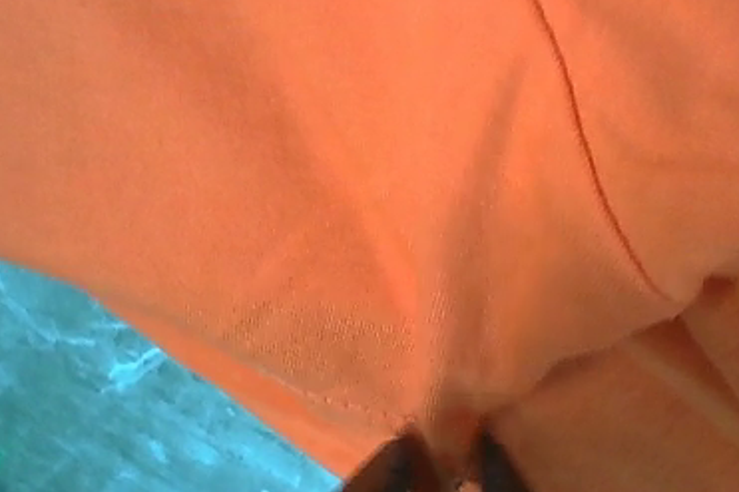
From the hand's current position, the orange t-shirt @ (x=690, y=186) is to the right.
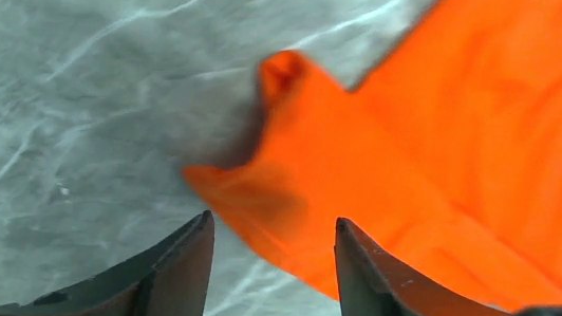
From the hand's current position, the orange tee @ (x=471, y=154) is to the right.
